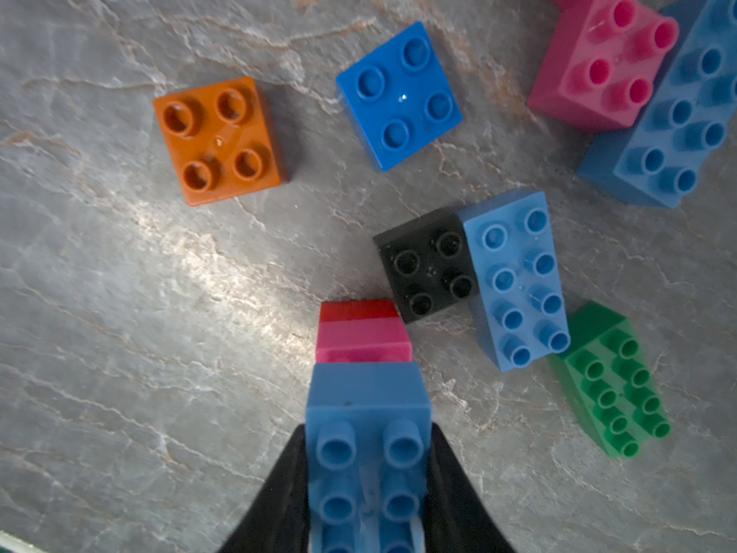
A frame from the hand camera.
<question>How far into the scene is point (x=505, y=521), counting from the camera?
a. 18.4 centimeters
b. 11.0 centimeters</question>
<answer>a.</answer>
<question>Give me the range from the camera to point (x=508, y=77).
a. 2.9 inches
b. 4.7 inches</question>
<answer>b.</answer>
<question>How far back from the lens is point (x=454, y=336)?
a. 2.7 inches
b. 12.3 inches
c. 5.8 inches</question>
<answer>c.</answer>
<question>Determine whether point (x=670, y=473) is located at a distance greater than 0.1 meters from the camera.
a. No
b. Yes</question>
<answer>b.</answer>
